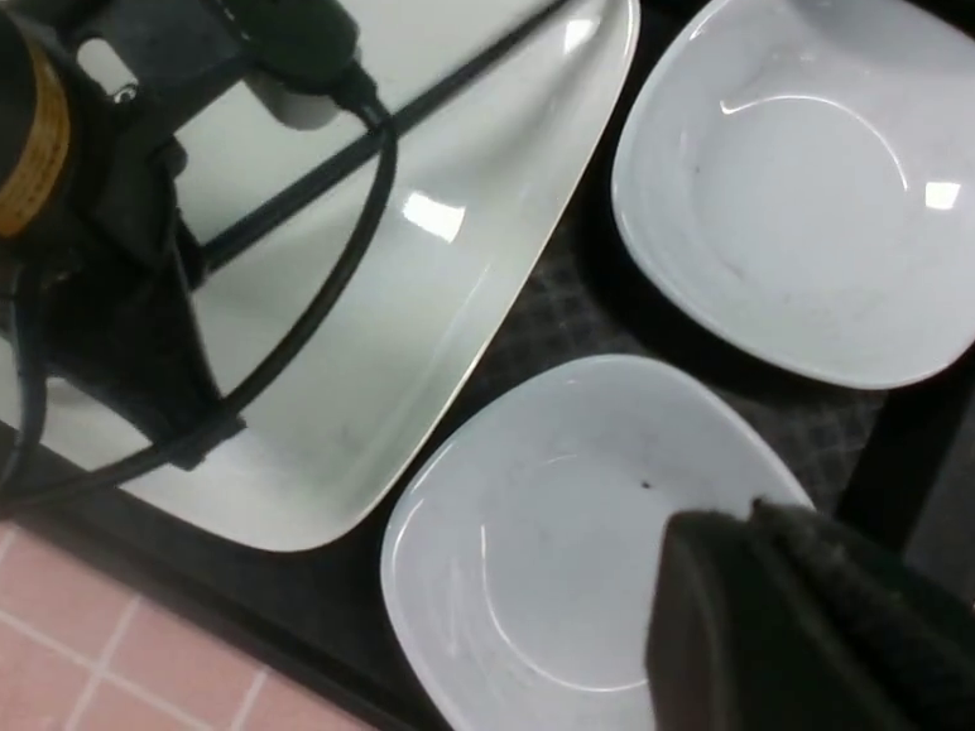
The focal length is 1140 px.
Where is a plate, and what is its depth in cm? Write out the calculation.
Position in the image: (832, 173)
Opposite edges: (739, 348), (924, 10)
Size in pixels = √((924 - 739)² + (348 - 10)²) = 385 px
Actual size ≈ 12.9 cm
Distance = focal length · actual size / size in pixels = 1140 · 12.9 / 385 = 38.2 cm
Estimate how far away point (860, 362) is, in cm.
35.7
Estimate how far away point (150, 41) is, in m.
0.257
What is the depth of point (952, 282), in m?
0.368
